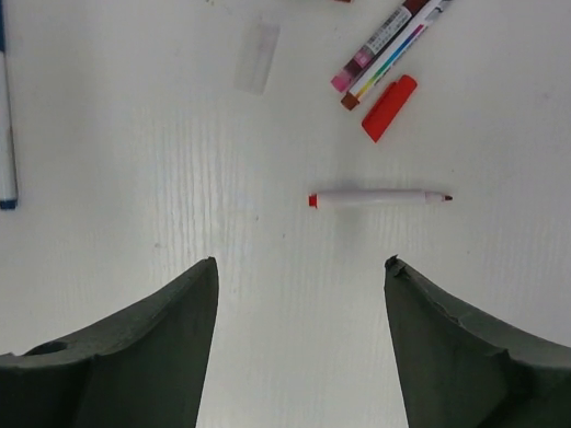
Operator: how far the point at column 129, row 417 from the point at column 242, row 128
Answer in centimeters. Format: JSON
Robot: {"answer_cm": 21.2}
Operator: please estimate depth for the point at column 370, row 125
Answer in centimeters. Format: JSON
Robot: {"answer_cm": 25.3}
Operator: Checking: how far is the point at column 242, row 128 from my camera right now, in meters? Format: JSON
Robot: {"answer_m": 0.268}
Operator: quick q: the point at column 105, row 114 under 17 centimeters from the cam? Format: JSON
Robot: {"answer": false}
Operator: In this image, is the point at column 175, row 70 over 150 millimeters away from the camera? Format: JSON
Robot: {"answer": true}
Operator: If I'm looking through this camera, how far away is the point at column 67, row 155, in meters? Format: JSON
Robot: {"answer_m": 0.283}
